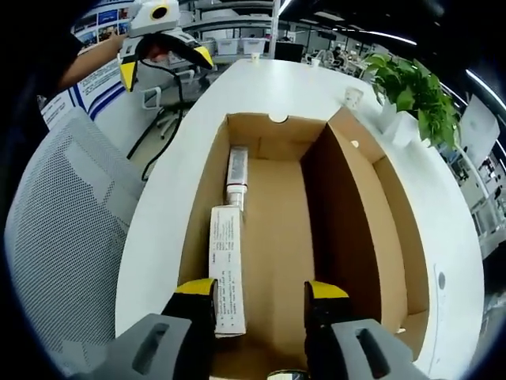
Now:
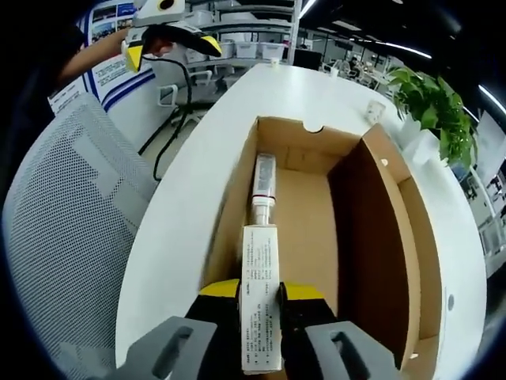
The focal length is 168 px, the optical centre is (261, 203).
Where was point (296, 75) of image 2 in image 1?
[278, 68]
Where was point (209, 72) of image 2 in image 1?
[192, 71]
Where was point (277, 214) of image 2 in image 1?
[251, 201]
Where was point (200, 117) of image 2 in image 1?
[183, 117]
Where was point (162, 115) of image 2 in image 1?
[147, 117]
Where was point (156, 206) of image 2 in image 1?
[144, 203]
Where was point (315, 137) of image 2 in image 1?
[282, 126]
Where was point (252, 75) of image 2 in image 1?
[233, 72]
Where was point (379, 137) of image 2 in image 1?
[347, 121]
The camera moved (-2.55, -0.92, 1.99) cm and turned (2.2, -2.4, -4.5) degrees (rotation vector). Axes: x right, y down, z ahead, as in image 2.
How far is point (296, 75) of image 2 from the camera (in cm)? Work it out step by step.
Match in image 1: (278, 68)
Lens distortion: too large to triangulate
Depth: about 75.7 cm
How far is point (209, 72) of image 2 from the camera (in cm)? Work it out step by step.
Match in image 1: (192, 71)
Lens distortion: too large to triangulate
Depth: about 133.3 cm
